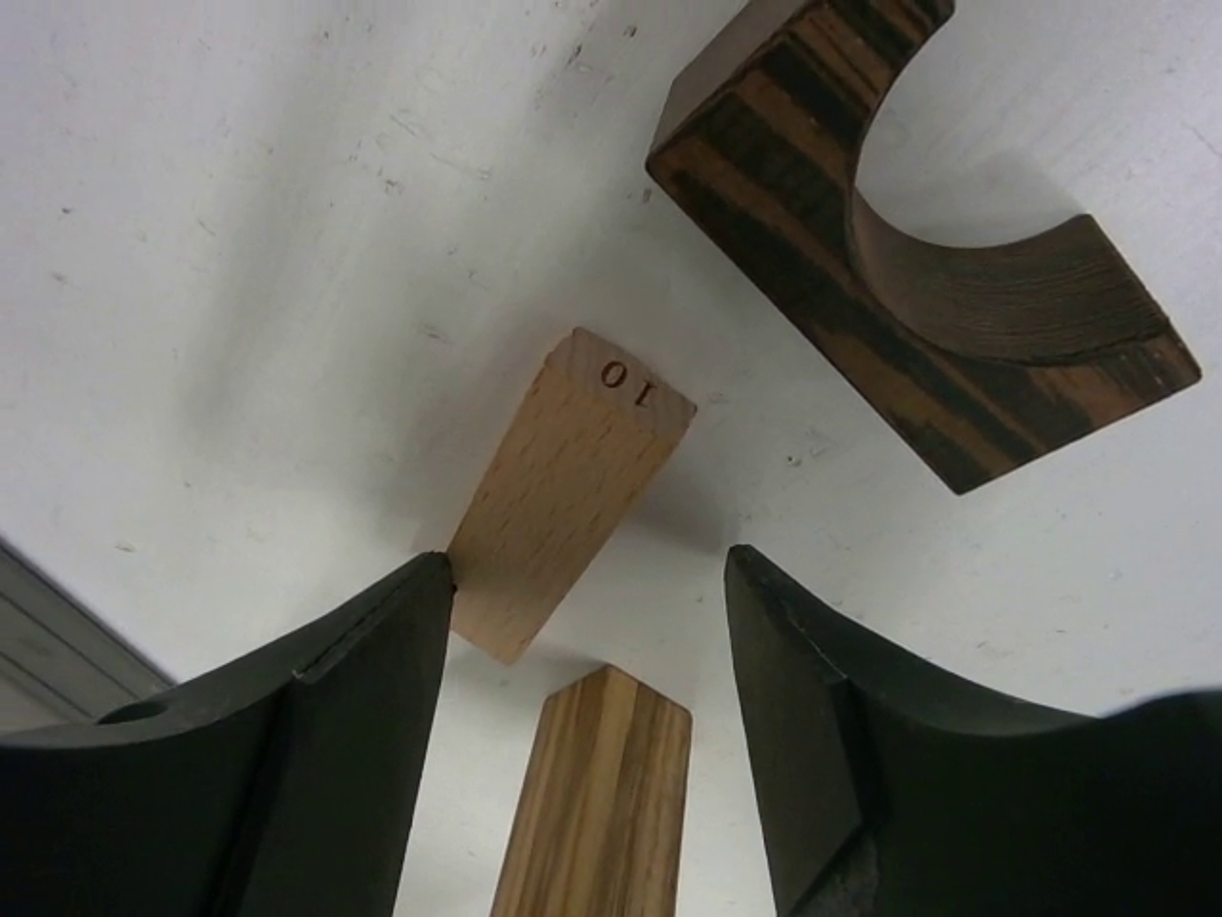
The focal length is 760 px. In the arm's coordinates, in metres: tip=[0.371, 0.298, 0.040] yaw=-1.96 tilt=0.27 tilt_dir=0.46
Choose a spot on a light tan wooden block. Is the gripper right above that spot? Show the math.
Light tan wooden block: pixel (596, 428)
Going straight down, the gripper lands at: (588, 561)
Gap right in the image ≈ 0.004 m
Gap up in the image ≈ 0.035 m
Image right, in the arm's axes = (cos(yaw), sin(yaw)) = (cos(-1.96), sin(-1.96)) = (-0.379, -0.925)
Image up, in the arm's axes = (-sin(yaw), cos(yaw)) = (0.925, -0.379)
Move = gap right × image right + gap up × image up = 0.004 × (-0.379, -0.925) + 0.035 × (0.925, -0.379) = (0.031, -0.017) m
New position = tip + move = (0.371, 0.298) + (0.031, -0.017) = (0.402, 0.281) m
Distance to move = √(0.031² + (-0.017)²) = 0.035 m
Lined up (within 0.02 m)? 0.035 ≥ 0.02, so no
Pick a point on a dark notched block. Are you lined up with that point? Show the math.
Dark notched block: pixel (995, 354)
Going straight down, the gripper lands at: (588, 561)
Gap right in the image ≈ 0.055 m
Gap up in the image ≈ 0.065 m
Image right, in the arm's axes = (cos(yaw), sin(yaw)) = (cos(-1.96), sin(-1.96)) = (-0.379, -0.925)
Image up, in the arm's axes = (-sin(yaw), cos(yaw)) = (0.925, -0.379)
Move = gap right × image right + gap up × image up = 0.055 × (-0.379, -0.925) + 0.065 × (0.925, -0.379) = (0.039, -0.076) m
New position = tip + move = (0.371, 0.298) + (0.039, -0.076) = (0.410, 0.222) m
Distance to move = √(0.039² + (-0.076)²) = 0.085 m
Lined up (within 0.02 m)? 0.085 ≥ 0.02, so no
